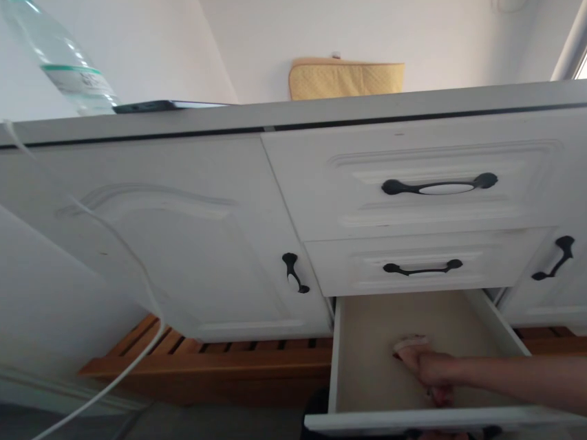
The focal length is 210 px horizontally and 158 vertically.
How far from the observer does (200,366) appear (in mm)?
695

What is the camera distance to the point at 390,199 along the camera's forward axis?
251 mm

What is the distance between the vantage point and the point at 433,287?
15.16 inches

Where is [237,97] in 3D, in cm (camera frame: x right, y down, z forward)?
(-44.7, -146.3, 219.1)

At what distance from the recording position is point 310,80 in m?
1.781

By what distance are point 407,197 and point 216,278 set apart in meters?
0.417

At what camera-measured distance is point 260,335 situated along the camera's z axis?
640 mm

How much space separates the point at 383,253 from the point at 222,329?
0.548 m

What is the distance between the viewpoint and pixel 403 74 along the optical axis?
63.81 inches

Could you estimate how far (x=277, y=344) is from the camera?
2.179ft

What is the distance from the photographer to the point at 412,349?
38.9cm

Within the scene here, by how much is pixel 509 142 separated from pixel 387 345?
21.22 inches

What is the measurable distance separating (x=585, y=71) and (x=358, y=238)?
2.332 metres

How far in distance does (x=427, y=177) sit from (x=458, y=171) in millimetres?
38

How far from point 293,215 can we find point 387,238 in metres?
0.149

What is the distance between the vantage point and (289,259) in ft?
1.254

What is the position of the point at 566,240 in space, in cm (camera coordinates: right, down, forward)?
(44.1, 4.4, 23.8)

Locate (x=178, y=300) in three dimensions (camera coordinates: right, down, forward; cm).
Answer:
(-23.9, 24.1, 56.3)
